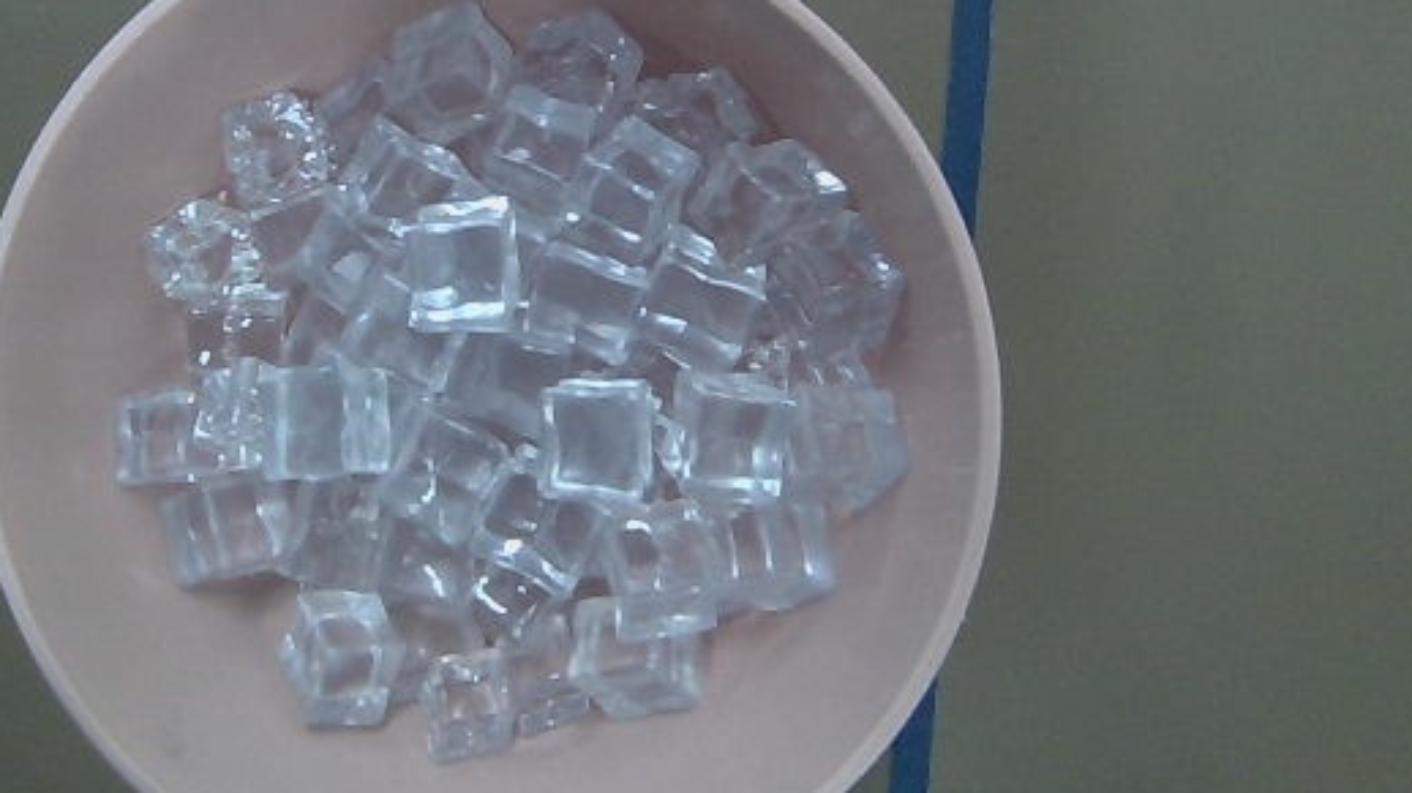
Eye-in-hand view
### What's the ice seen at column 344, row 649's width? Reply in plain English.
Something like 3 cm.

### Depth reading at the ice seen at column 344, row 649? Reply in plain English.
Around 29 cm.

